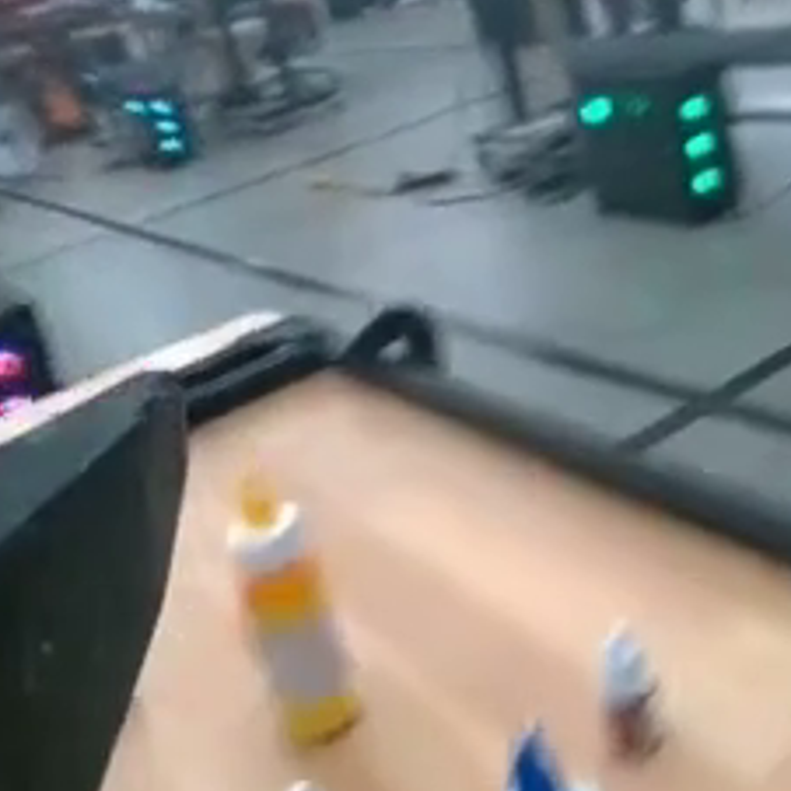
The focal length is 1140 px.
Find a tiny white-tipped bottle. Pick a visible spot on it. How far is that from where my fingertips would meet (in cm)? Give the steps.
Where the fingertips would meet: pixel (530, 456), depth ≈ 10.9 cm
Tiny white-tipped bottle: pixel (628, 680), depth ≈ 40.8 cm
Forward = object depth − fingertip depth = 40.8 − 10.9 = 29.9 cm
Right of the fingertips ≈ 6.4 cm
Down from the fingertips ≈ 13.2 cm
Distance = √(forward² + right² + down²) = √(29.9² + 6.4² + 13.2²) = 33.3 cm
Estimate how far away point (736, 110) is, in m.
3.94
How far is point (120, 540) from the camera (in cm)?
9.9
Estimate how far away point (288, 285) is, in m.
3.65
